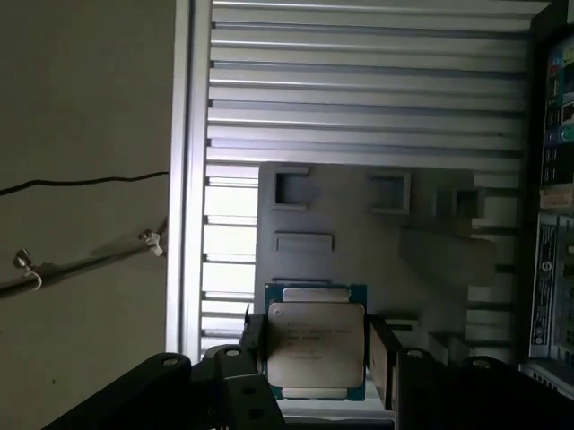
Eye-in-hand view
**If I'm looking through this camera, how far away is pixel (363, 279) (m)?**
Maybe 0.360 meters.

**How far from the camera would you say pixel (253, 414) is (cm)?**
I'd say 8.6 centimeters.

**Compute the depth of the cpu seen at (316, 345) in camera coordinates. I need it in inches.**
6.1 inches.

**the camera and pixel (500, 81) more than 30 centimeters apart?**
Yes.

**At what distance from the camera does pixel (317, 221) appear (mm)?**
Pixel (317, 221) sits about 357 millimeters away.

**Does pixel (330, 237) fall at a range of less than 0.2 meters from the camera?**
No.

